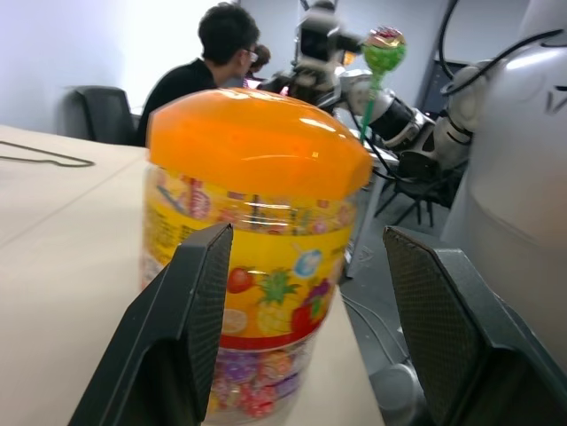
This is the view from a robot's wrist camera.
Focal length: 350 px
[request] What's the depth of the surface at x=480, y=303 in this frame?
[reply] 6.4 centimeters
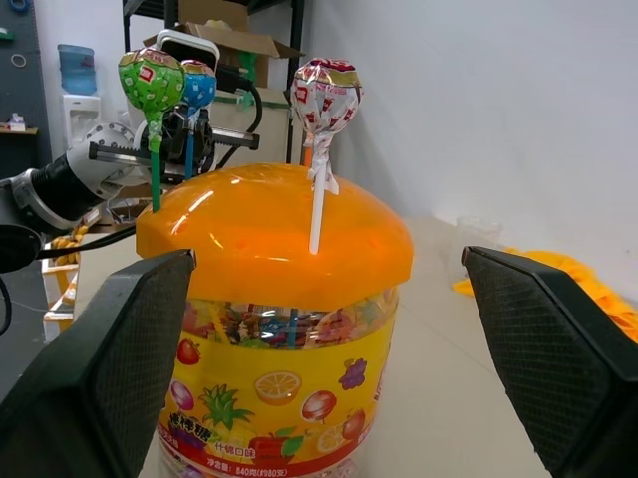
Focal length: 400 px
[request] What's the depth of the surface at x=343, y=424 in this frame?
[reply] 18.9 centimeters
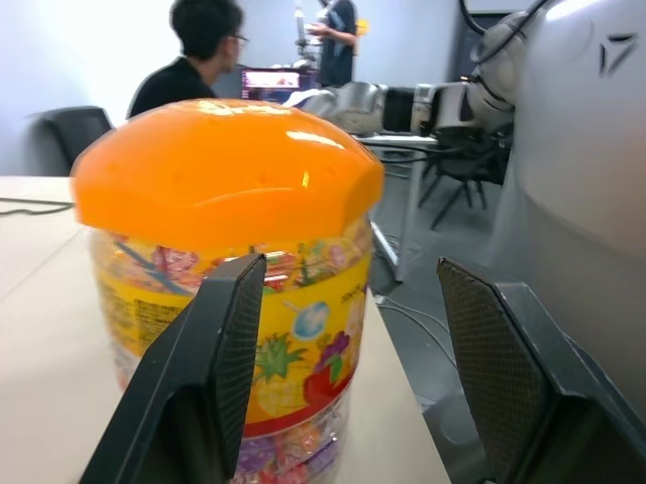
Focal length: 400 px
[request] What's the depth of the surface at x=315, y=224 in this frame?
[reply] 14.1 centimeters
